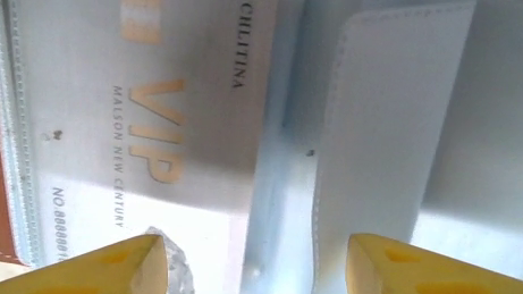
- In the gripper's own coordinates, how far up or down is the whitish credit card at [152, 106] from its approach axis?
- Up: 1.0 inches
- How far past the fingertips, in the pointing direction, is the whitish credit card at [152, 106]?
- 0.7 inches
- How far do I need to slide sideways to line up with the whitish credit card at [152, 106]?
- Left: 0.9 inches
